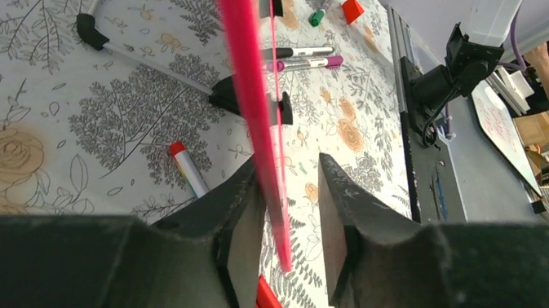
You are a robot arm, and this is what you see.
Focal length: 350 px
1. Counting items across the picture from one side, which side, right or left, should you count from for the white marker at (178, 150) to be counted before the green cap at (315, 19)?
Left
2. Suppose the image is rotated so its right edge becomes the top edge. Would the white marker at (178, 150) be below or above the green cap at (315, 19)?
Below
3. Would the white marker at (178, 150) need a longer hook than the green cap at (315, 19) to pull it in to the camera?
No
